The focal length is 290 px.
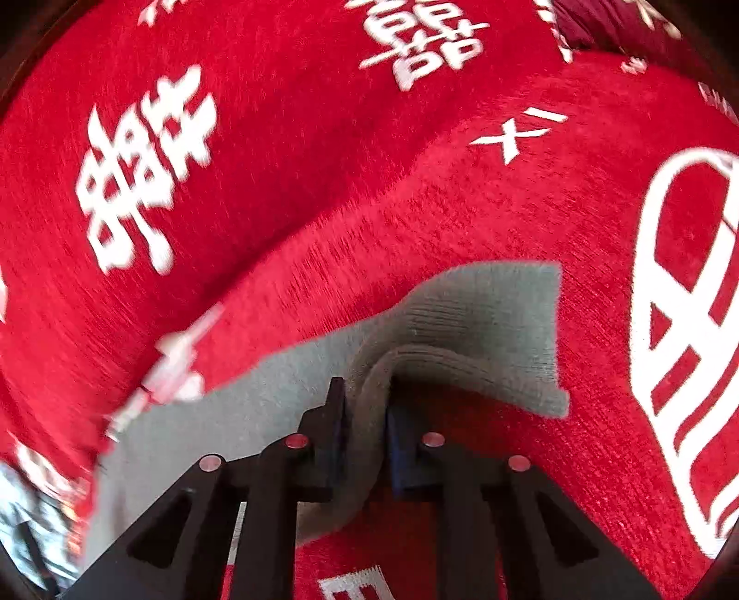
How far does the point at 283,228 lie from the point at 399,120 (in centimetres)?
16.6

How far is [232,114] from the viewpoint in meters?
0.183

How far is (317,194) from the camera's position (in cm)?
25.8

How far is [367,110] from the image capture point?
22.8cm

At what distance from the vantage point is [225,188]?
0.213m

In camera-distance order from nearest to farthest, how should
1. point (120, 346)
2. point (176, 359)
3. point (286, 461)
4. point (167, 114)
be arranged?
1. point (286, 461)
2. point (167, 114)
3. point (120, 346)
4. point (176, 359)

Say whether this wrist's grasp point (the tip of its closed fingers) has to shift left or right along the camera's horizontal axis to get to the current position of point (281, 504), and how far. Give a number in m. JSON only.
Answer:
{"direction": "left", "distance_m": 0.021}

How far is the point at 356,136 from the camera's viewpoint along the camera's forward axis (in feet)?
0.788

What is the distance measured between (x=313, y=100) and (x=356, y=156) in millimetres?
74

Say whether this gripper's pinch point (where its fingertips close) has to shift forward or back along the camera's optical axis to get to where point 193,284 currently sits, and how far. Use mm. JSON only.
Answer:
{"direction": "forward", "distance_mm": 116}

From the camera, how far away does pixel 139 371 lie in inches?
10.38

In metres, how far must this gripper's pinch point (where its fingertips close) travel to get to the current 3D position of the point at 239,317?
0.190

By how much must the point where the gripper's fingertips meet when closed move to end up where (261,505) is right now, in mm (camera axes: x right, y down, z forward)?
(-27, 11, -73)

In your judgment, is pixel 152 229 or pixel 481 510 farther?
pixel 152 229

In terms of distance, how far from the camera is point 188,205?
0.674 feet

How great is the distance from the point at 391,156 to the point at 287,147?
0.107 m

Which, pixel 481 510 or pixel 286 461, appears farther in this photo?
pixel 286 461

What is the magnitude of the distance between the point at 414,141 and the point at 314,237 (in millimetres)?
150

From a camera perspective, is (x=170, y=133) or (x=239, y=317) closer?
(x=170, y=133)

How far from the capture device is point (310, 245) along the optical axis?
0.883ft

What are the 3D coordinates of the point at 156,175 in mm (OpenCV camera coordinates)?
(-185, -124, 182)

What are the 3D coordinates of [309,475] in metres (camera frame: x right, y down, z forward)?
(-0.016, 0.047, 0.073)

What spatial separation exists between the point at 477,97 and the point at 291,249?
286 mm

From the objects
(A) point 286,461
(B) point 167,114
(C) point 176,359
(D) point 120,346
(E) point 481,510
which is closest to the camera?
(E) point 481,510

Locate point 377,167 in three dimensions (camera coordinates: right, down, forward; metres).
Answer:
(0.015, -0.150, 0.264)

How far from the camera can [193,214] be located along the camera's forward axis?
0.211 metres

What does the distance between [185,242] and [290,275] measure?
107 millimetres
